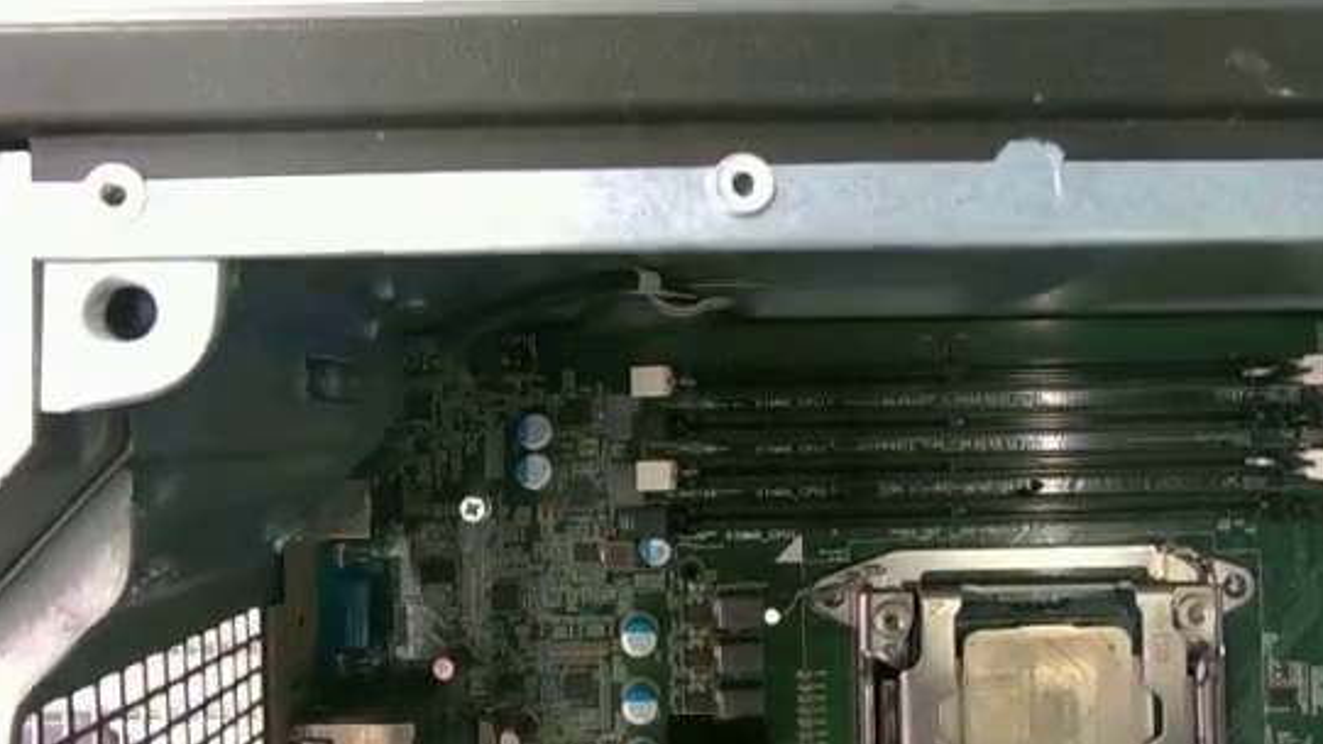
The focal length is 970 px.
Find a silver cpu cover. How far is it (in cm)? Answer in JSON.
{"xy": [1040, 684], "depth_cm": 21.5}
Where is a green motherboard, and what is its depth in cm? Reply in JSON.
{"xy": [563, 561], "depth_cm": 22.3}
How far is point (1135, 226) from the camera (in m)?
0.077
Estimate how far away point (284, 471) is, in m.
0.138
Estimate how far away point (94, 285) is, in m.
0.078
